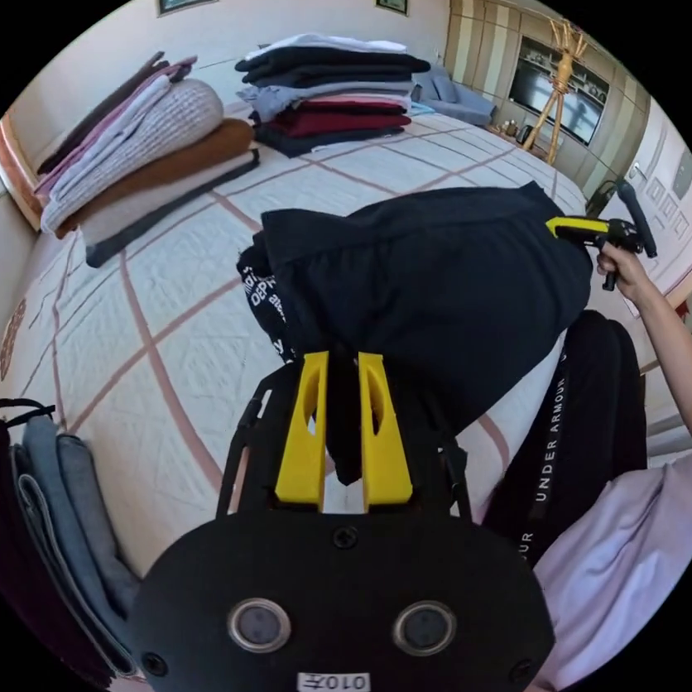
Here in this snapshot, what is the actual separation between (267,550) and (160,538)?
0.18 meters

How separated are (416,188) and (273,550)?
412 millimetres

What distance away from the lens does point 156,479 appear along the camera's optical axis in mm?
128

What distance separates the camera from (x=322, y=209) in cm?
27.0

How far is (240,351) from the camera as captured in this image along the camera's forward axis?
180 millimetres

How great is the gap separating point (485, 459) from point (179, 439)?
24.5 centimetres

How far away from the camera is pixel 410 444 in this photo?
7.5 cm

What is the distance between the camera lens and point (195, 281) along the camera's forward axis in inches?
8.62

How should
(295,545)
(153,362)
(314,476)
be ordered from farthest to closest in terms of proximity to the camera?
1. (153,362)
2. (314,476)
3. (295,545)

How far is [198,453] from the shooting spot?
141mm

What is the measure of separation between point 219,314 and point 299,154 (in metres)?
0.39

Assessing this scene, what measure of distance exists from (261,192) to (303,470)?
0.38 meters

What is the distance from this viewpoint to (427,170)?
1.122 ft

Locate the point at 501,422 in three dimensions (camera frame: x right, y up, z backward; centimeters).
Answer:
(13.3, -6.3, -16.6)

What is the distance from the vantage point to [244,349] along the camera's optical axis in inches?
7.11

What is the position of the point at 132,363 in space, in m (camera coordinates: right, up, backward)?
(-0.219, -0.015, -0.175)

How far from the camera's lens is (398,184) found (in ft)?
1.01

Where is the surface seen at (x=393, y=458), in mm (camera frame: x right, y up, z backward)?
(16, -37, -70)

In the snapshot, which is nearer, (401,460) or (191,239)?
(401,460)

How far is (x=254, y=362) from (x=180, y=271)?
171mm

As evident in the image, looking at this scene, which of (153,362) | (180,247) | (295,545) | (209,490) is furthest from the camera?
(180,247)

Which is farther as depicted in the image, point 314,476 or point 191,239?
point 191,239
